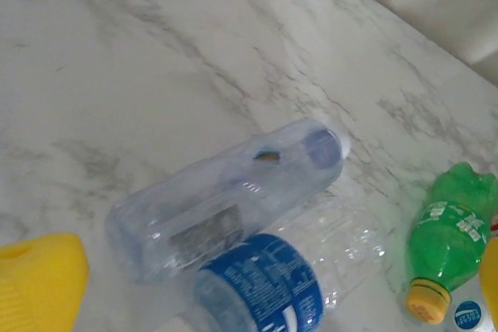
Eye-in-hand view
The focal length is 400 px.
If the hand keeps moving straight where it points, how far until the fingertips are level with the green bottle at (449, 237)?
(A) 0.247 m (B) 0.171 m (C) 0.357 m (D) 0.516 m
B
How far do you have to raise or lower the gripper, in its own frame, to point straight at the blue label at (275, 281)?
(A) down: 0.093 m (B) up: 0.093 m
A
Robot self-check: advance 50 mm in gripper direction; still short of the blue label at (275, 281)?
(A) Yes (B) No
A
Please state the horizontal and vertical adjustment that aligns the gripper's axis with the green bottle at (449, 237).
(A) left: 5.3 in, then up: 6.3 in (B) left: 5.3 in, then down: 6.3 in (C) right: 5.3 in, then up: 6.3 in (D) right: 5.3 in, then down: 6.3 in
D
